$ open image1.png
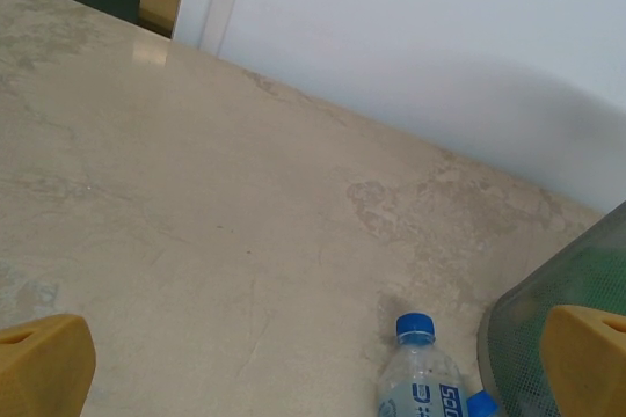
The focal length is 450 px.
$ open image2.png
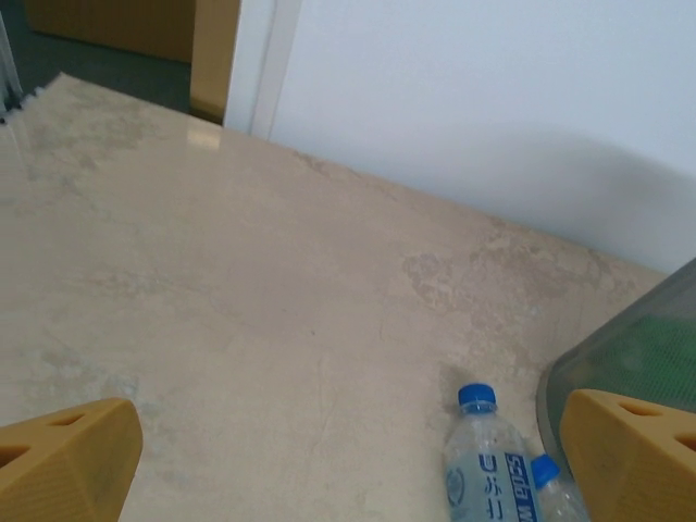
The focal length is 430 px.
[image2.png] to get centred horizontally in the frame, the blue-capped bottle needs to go left.
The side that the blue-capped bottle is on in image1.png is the right.
